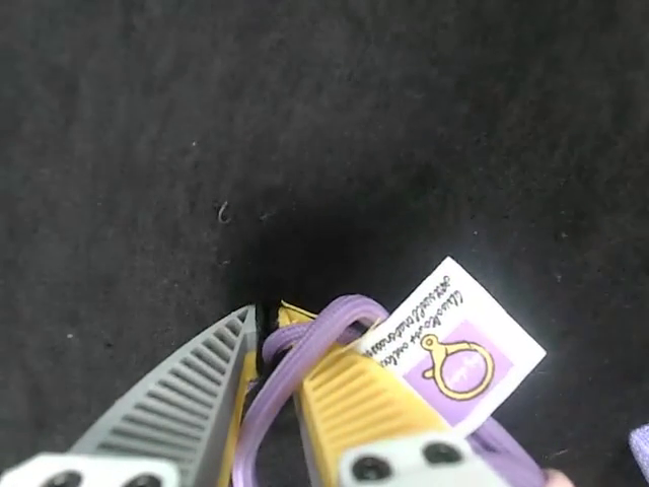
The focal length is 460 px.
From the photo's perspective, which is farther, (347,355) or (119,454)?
(347,355)

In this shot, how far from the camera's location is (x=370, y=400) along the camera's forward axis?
0.096 metres

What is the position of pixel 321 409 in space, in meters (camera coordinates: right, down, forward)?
(0.002, 0.036, 0.095)

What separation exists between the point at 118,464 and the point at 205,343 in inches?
1.64

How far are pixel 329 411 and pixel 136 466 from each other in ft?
0.124

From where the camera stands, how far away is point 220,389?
9.8 cm

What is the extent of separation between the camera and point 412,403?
3.66 inches

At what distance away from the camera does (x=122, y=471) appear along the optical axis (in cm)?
7.3

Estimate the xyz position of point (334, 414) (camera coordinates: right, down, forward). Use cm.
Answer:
(0.5, 3.6, 9.3)

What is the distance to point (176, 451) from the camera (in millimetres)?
81

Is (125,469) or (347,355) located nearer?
(125,469)

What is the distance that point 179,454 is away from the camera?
0.263 feet

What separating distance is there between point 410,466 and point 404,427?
15 millimetres

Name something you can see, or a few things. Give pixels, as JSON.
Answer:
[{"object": "white paper tag", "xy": [455, 350]}]

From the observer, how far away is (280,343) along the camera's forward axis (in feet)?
0.401

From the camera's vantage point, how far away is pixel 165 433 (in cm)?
8.5

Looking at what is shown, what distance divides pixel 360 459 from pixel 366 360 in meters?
0.034
